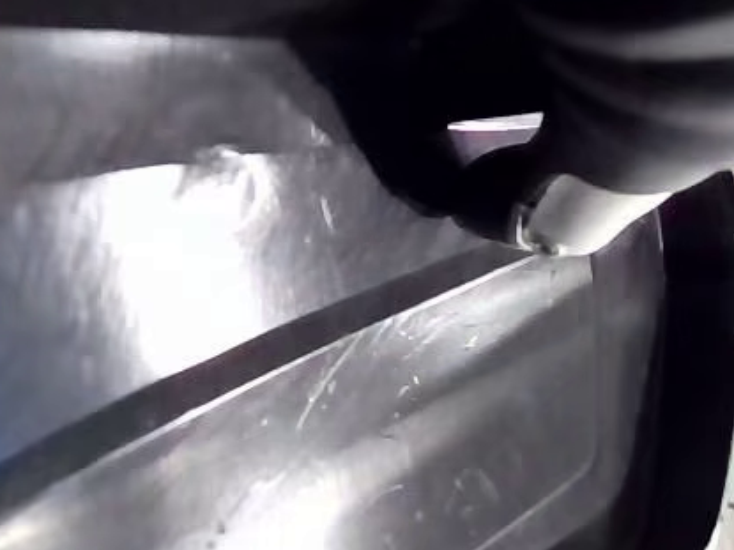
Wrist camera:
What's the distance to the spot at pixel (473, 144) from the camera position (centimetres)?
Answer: Around 12.4 cm.
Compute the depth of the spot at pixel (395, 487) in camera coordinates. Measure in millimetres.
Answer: Approximately 113 mm.
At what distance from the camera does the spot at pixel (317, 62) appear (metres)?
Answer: Somewhere near 0.099 m.
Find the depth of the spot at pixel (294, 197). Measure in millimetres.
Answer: Depth: 98 mm.
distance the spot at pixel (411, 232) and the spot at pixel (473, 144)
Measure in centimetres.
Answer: I'd say 2.5 cm.
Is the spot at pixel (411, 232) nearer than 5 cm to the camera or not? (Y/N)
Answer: N
